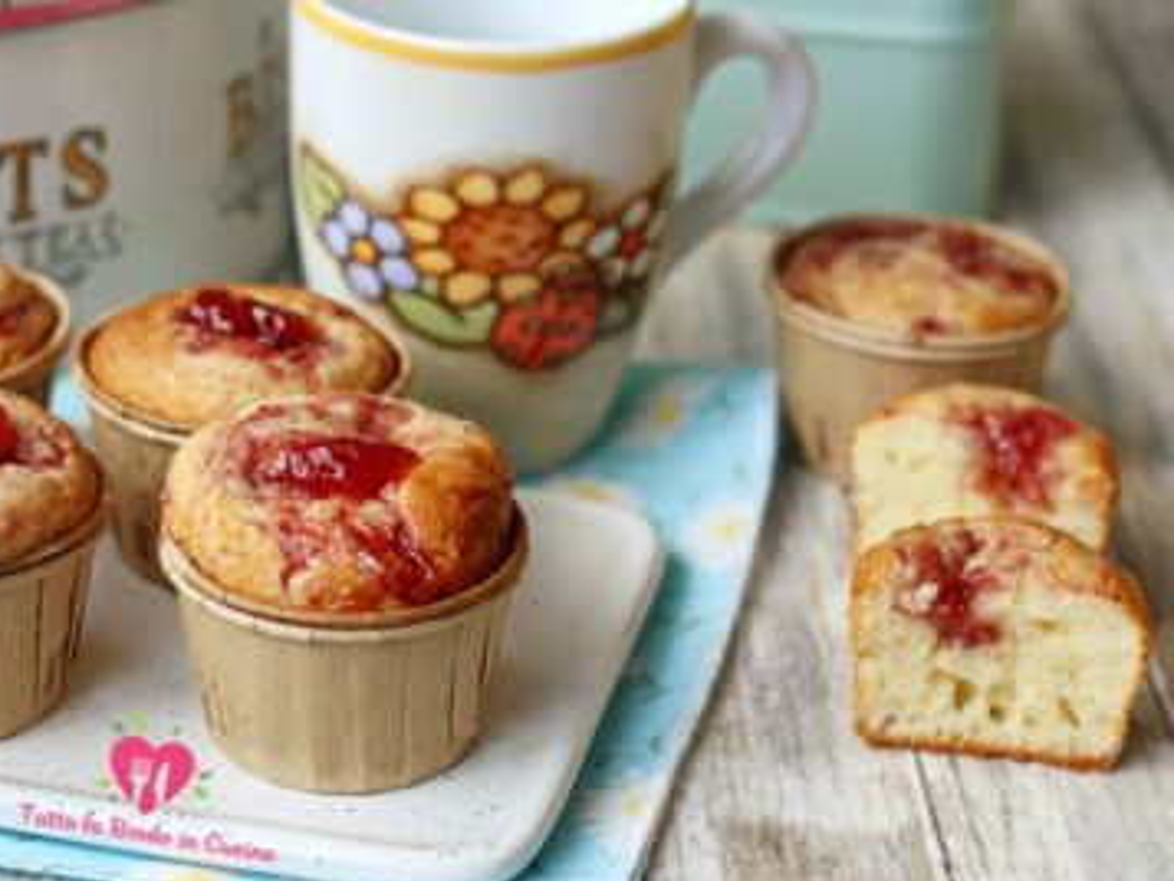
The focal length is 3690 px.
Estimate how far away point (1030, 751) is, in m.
0.706
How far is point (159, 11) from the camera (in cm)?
80.9
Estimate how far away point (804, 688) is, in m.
0.730
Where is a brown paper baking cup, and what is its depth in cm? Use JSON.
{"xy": [343, 682], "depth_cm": 66.5}
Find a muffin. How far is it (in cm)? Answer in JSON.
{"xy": [343, 586], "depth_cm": 65.5}
